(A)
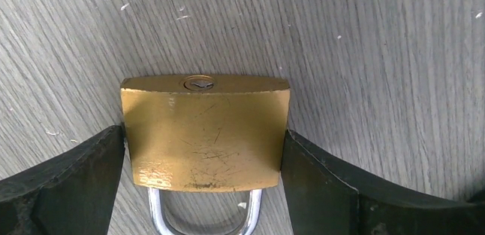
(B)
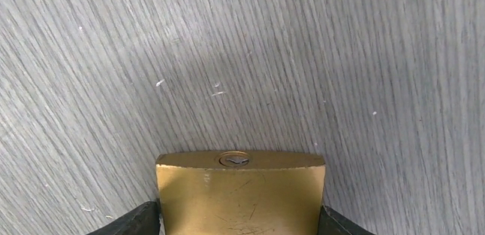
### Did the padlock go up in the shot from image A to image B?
no

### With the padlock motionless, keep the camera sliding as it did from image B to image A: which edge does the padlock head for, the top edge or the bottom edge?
the top edge

